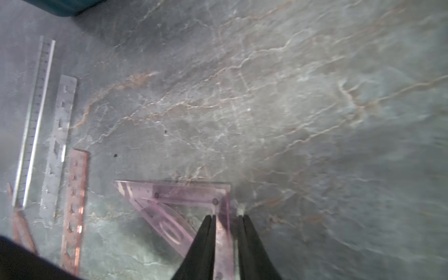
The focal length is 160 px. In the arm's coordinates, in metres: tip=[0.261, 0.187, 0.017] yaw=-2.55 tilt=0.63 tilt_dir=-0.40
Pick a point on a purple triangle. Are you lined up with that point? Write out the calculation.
Purple triangle: at (193, 194)
Where the gripper would land if it went straight down: (229, 220)
Offset right in the picture ≈ -0.027 m
Offset up in the picture ≈ 0.013 m
Picture right, in the arm's axes = (cos(yaw), sin(yaw)) = (cos(-2.55), sin(-2.55)) = (-0.830, -0.558)
Picture up, in the arm's axes = (-sin(yaw), cos(yaw)) = (0.558, -0.830)
Move = offset right * picture right + offset up * picture up = -0.027 * (-0.830, -0.558) + 0.013 * (0.558, -0.830) = (0.030, 0.004) m
Target = tip + move = (0.261, 0.187) + (0.030, 0.004) = (0.291, 0.191) m
Distance to move = sqrt(0.030^2 + 0.004^2) = 0.030 m
Lined up (within 0.02 m)? 0.030 >= 0.02, so no
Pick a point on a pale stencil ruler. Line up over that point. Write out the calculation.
Pale stencil ruler: at (61, 126)
Where the gripper would land if it went straight down: (229, 220)
Offset right in the picture ≈ -0.204 m
Offset up in the picture ≈ 0.065 m
Picture right, in the arm's axes = (cos(yaw), sin(yaw)) = (cos(-2.55), sin(-2.55)) = (-0.830, -0.558)
Picture up, in the arm's axes = (-sin(yaw), cos(yaw)) = (0.558, -0.830)
Move = offset right * picture right + offset up * picture up = -0.204 * (-0.830, -0.558) + 0.065 * (0.558, -0.830) = (0.206, 0.060) m
Target = tip + move = (0.261, 0.187) + (0.206, 0.060) = (0.467, 0.247) m
Distance to move = sqrt(0.206^2 + 0.060^2) = 0.215 m
Lined up before the move (within 0.02 m)? 0.215 >= 0.02, so no
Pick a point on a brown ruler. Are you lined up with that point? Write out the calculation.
Brown ruler: at (74, 205)
Where the gripper would land if it went straight down: (229, 220)
Offset right in the picture ≈ -0.176 m
Offset up in the picture ≈ -0.015 m, ignoring height (the point only appears above the landing spot because of the viewpoint)
Picture right, in the arm's axes = (cos(yaw), sin(yaw)) = (cos(-2.55), sin(-2.55)) = (-0.830, -0.558)
Picture up, in the arm's axes = (-sin(yaw), cos(yaw)) = (0.558, -0.830)
Move = offset right * picture right + offset up * picture up = -0.176 * (-0.830, -0.558) + (-0.015) * (0.558, -0.830) = (0.138, 0.111) m
Target = tip + move = (0.261, 0.187) + (0.138, 0.111) = (0.399, 0.298) m
Distance to move = sqrt(0.138^2 + 0.111^2) = 0.177 m
Lined up (within 0.02 m)? 0.177 >= 0.02, so no
